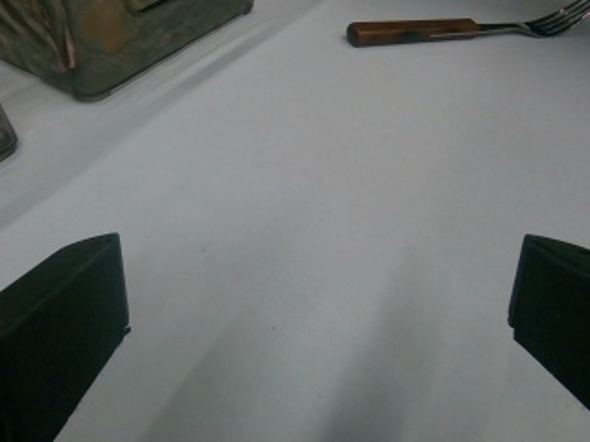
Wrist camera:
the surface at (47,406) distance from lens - 6.0 cm.
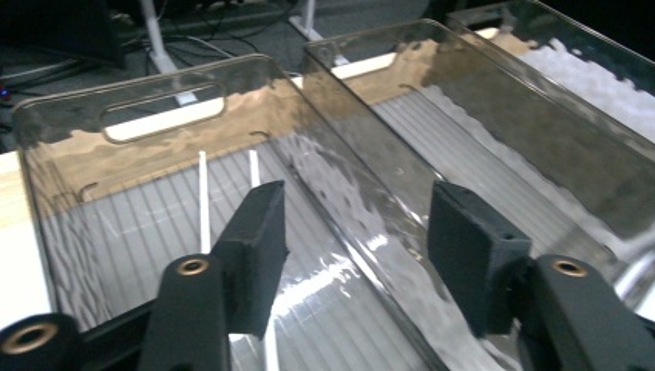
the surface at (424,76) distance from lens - 37.2 cm.
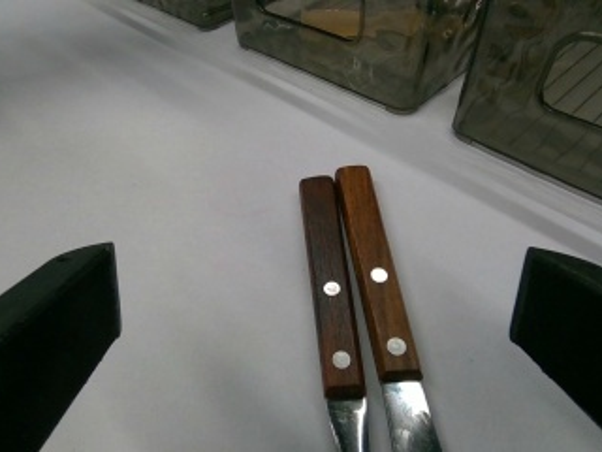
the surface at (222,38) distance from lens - 30.5 cm.
